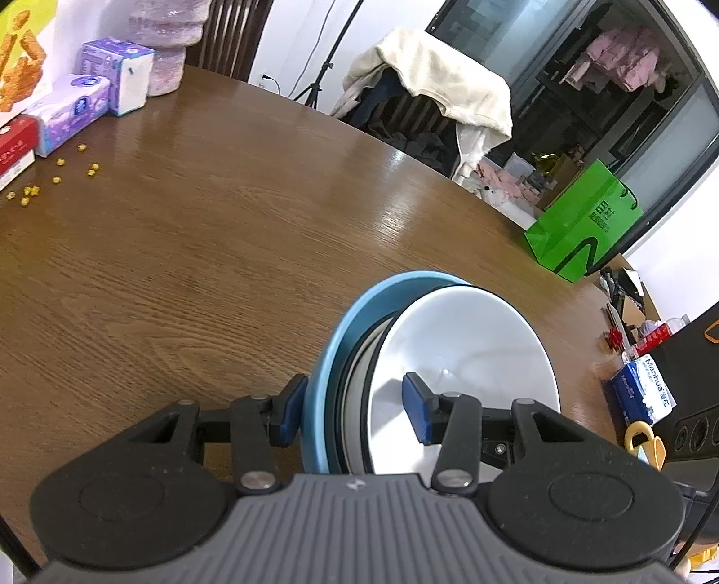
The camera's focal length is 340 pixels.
Question: For this image, determine the depth of the spot at pixel 519,34. Report lengths in millimetres. Leave out the unit.
Answer: 1318

Question: depth of the spot at pixel 93,373
Report lengths in millimetres. Leave out the unit.
Answer: 192

Question: Which would the camera see as farther away: the spot at pixel 235,200 or the spot at pixel 306,161?
Answer: spot at pixel 306,161

